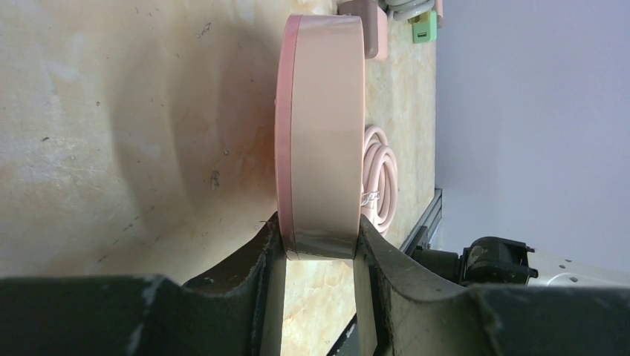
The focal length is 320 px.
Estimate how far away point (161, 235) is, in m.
0.12
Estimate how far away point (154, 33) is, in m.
0.12
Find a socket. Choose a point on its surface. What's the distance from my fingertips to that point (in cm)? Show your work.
Where the fingertips would meet: pixel (320, 219), depth ≈ 14.9 cm
Socket: pixel (327, 126), depth ≈ 9.9 cm
Forward = object depth − fingertip depth = 9.9 − 14.9 = -5.0 cm
Right of the fingertips ≈ 0.2 cm
Down from the fingertips ≈ -3.5 cm
Straight-line distance = √(forward² + right² + down²) = √((-5.0)² + 0.2² + (-3.5)²) = 6.1 cm
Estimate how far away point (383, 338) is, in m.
0.07
